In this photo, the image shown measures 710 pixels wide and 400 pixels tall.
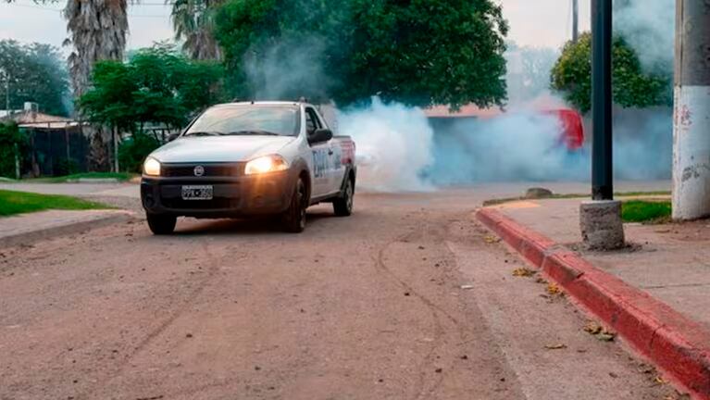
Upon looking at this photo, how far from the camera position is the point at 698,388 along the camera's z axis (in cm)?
480

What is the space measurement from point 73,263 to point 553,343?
18.4ft

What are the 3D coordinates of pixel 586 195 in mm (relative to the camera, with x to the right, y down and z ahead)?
(4541, -82, 18281)

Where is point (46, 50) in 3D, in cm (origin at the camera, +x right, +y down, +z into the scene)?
(-2384, -1156, 7206)

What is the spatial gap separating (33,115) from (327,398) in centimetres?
4770

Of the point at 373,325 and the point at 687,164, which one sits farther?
the point at 687,164

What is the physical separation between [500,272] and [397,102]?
23.7 m

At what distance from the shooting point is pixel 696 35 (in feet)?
34.5

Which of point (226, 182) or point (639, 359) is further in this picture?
point (226, 182)

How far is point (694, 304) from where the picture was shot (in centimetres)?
628

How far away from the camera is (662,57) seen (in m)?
31.1

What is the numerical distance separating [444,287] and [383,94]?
25.0m

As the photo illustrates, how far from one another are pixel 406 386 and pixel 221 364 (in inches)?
45.3

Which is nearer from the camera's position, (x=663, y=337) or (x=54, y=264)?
(x=663, y=337)

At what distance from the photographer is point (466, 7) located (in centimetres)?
3106

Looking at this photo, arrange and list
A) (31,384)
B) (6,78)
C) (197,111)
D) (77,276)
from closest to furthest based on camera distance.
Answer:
(31,384) → (77,276) → (197,111) → (6,78)

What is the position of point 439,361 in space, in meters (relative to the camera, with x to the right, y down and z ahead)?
(0.50, 0.96, 5.53)

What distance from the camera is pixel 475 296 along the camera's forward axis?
25.0 ft

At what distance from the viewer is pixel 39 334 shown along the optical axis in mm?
6293

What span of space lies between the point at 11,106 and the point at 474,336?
65999 mm

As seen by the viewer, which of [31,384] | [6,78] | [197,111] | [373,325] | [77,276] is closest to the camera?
[31,384]

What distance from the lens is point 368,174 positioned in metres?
25.7

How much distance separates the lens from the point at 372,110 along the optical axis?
28750 millimetres
